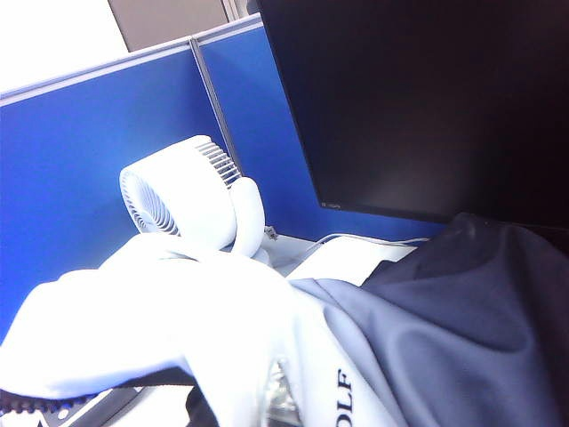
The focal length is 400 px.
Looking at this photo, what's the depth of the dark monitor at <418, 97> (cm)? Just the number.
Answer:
40.0
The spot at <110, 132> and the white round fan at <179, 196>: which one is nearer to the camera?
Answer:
white round fan at <179, 196>
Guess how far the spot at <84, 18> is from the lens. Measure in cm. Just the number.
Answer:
208.9
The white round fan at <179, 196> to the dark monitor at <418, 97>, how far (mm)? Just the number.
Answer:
392
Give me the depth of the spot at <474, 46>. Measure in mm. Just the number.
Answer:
344
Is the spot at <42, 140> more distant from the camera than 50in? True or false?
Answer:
false
